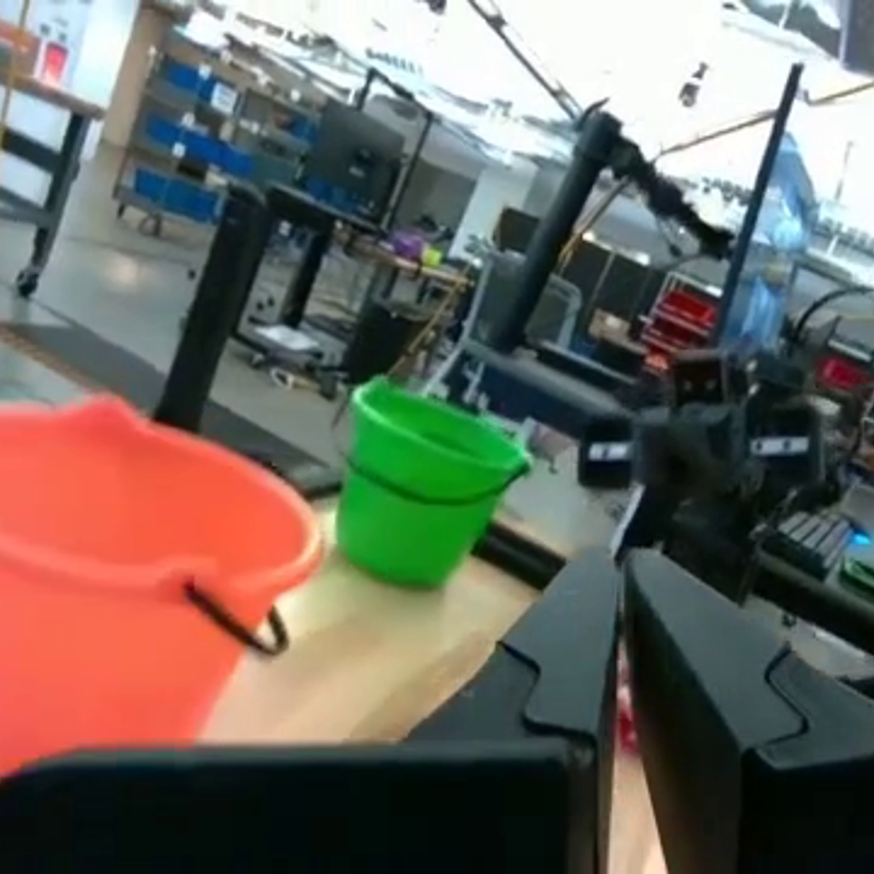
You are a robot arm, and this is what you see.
**Is the orange bucket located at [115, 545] left or right of the robot hand?
[a] right
[b] left**
b

**If the end effector travels 0.19 m straight along where it's pointed, does it stop short of the orange bucket?
[a] No
[b] Yes**
b

